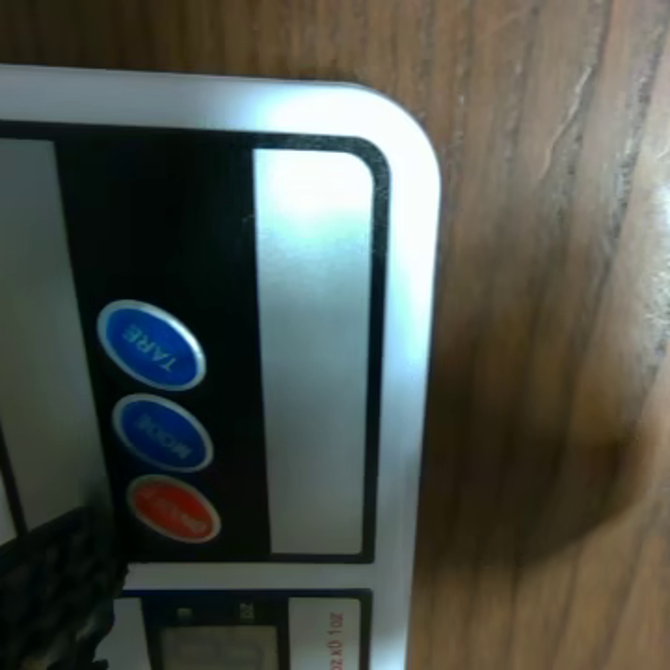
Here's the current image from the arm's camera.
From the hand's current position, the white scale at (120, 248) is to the left.
